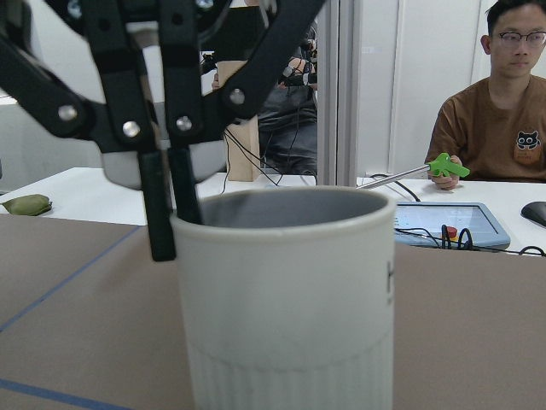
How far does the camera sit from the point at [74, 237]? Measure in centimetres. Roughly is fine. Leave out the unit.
76

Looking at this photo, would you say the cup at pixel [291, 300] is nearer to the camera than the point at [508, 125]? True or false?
true

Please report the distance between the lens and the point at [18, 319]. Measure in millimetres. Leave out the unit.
525

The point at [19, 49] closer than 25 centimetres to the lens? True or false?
true

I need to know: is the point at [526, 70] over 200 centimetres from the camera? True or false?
false

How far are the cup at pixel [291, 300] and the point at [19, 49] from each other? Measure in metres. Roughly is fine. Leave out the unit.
0.13

